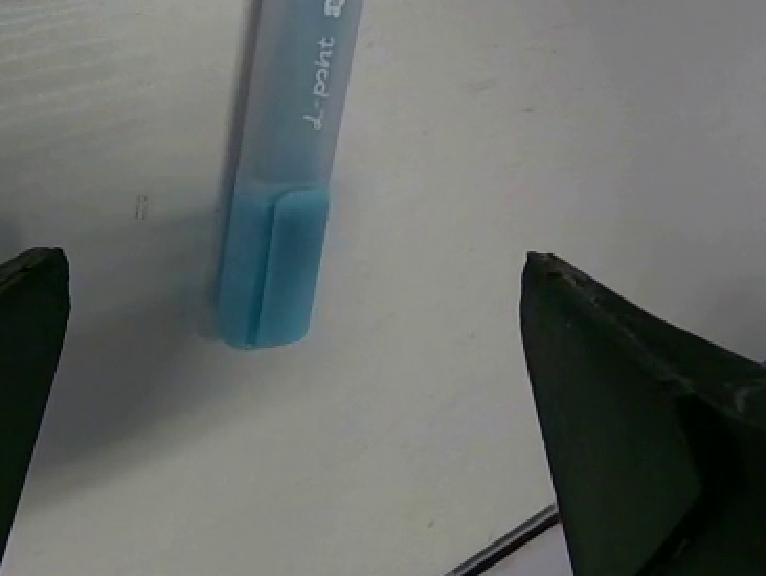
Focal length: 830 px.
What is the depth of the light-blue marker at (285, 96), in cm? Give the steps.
Physical size ≈ 2.1 cm
Opposite edges: (249, 91), (342, 106)
Size in pixels = √((342 - 249)² + (106 - 91)²) = 94 px
Depth = focal length × physical size / size in pixels = 830 × 2.1 / 94 = 18.5 cm
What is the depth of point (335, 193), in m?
0.214
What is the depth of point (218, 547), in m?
0.241
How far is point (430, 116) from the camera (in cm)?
22.3
